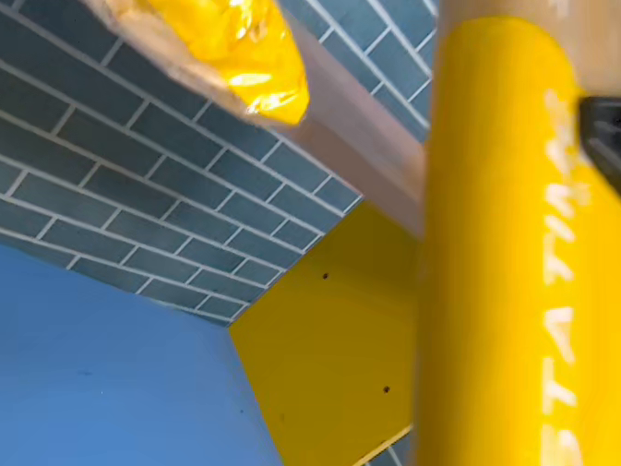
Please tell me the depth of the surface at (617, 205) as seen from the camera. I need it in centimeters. 18.7 cm.
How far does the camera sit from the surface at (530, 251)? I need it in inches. 6.2 in.
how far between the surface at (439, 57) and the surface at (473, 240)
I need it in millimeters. 56 mm.
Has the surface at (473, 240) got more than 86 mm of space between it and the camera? Yes.
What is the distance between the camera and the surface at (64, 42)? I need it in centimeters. 52.6 cm.
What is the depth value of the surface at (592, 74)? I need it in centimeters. 19.4 cm.
